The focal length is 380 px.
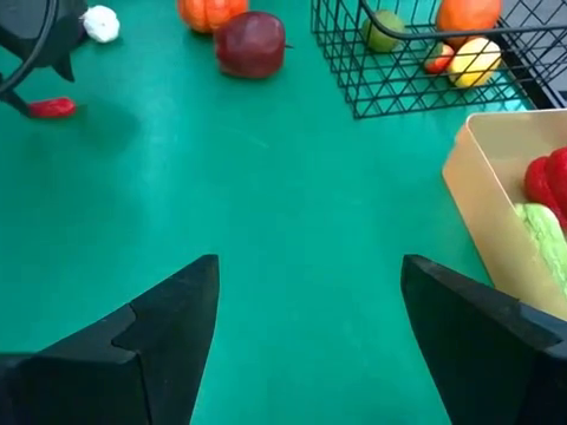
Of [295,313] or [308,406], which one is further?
[295,313]

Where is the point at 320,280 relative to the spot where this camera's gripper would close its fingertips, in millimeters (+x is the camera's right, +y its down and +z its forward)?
(20, 38, 209)

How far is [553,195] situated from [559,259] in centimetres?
8.3

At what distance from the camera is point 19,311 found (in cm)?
27.9

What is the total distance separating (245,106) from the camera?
411 mm

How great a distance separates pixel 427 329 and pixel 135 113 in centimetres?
37.0

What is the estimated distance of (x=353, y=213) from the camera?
1.169 feet

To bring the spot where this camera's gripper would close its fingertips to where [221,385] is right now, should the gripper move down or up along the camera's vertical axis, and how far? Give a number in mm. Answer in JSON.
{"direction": "down", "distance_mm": 103}

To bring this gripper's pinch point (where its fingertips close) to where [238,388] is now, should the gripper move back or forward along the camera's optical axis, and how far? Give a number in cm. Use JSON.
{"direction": "forward", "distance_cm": 16.0}

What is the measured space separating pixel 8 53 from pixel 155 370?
0.487m

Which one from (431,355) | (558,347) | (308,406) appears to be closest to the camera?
(558,347)

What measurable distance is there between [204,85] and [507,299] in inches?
15.68

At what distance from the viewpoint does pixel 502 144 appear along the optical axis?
38.5 centimetres

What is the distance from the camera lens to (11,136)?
35.8 cm

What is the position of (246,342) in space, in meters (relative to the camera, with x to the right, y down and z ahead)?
(-0.028, 0.097, 0.286)

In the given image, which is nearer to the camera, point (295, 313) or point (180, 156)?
point (295, 313)

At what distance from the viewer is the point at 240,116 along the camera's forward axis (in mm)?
403

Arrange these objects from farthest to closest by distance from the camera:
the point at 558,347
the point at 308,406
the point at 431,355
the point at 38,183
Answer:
the point at 38,183, the point at 308,406, the point at 431,355, the point at 558,347

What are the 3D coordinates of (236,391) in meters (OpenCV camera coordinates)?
(-0.032, 0.125, 0.268)

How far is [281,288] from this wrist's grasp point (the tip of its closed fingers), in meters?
0.207

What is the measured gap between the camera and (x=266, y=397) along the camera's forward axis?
0.881 feet

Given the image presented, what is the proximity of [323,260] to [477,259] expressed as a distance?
0.468ft

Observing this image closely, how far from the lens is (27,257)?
30.0 cm

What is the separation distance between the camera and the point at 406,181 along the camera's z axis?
1.256 feet

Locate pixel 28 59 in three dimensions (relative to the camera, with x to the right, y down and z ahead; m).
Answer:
(-0.166, -0.100, 0.248)

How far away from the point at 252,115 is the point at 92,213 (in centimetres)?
18.4
